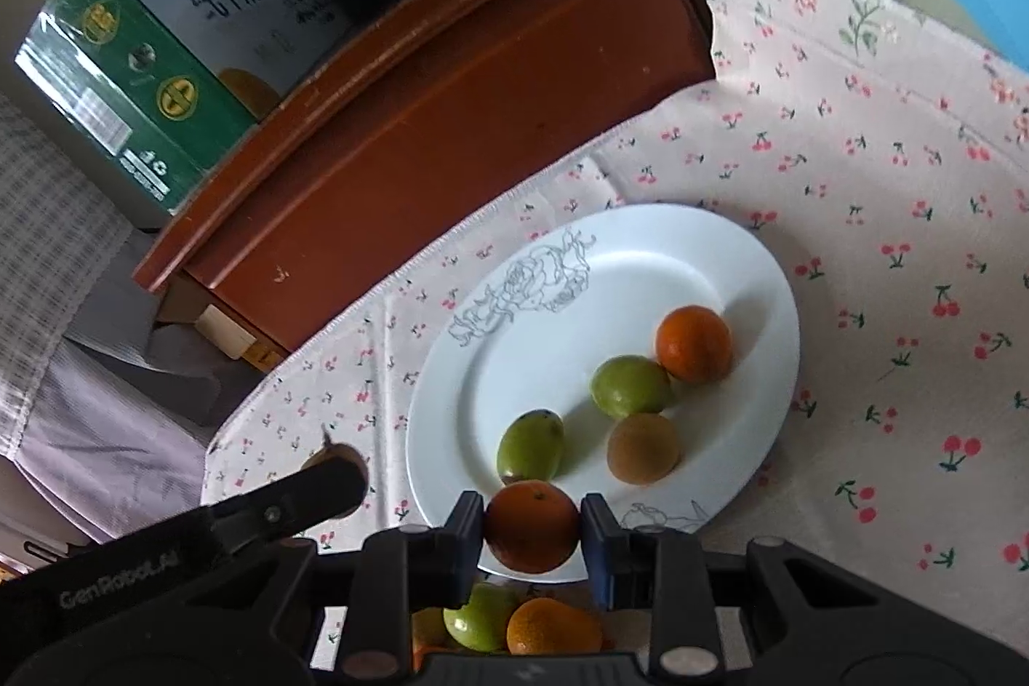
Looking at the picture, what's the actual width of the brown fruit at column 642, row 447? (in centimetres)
Approximately 2.8 cm.

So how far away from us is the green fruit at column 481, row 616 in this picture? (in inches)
I'd estimate 7.6 in.

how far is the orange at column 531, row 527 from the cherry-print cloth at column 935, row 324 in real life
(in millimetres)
Roughly 176 mm in a straight line.

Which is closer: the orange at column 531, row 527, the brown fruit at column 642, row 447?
Should be the orange.

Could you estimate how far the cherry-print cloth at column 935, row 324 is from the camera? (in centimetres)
I'd estimate 17.1 cm.

